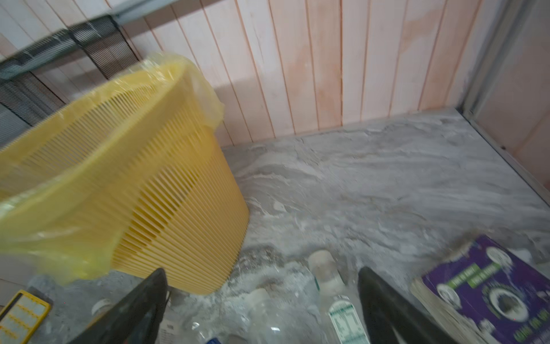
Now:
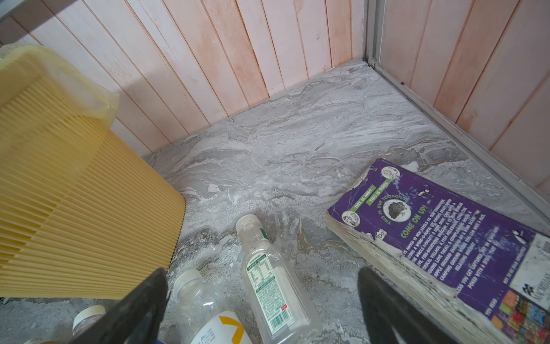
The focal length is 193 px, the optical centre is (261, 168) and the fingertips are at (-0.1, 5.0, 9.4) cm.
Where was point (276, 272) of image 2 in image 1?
[366, 330]
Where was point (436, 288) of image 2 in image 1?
out of view
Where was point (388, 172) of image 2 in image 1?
[496, 256]
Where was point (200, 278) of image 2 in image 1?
[269, 300]
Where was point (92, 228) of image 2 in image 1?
[194, 230]
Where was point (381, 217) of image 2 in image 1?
[487, 306]
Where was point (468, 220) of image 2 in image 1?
out of view
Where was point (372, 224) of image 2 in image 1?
[476, 310]
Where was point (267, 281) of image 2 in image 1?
[357, 337]
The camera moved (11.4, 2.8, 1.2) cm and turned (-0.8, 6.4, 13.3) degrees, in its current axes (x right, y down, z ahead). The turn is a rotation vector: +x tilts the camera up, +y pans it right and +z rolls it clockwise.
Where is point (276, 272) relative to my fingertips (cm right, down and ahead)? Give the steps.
Same point in image 1: (366, 330)
Lens distortion: small
Without the rotation = (366, 330) rotated by (0.8, -6.4, -13.3) degrees = (370, 292)
Parallax in x = 370 − 276 = 94 px
Pixels from centre = 370 − 261 = 109 px
Depth = (focal length × move right − pixels from centre × move ahead) / parallax = (193 × 11.4 − 109 × 1.2) / 94 = (2200.2 − 130.8) / 94 = 2069.4 / 94 = 22.0 cm
Right of the camera ≈ 1.7 cm
Down from the camera ≈ 11.2 cm
Offset = (right, down, depth) − fingertips = (1.7, 11.2, 22.0) − (-0.1, 5.0, 9.4) = (1.8, 6.2, 12.6) cm
Would the fingertips close on that exact spot? no
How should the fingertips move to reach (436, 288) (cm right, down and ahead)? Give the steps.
Same point in image 1: out of view, so can't triangulate
Depth by eye ≈ 18.6 cm
Right of the camera ≈ 17.0 cm
Down from the camera ≈ 10.9 cm
Offset = (right, down, depth) − fingertips = (17.0, 10.9, 18.6) − (-0.1, 5.0, 9.4) = (17.1, 5.9, 9.2) cm
Would the fingertips close on that exact spot? no
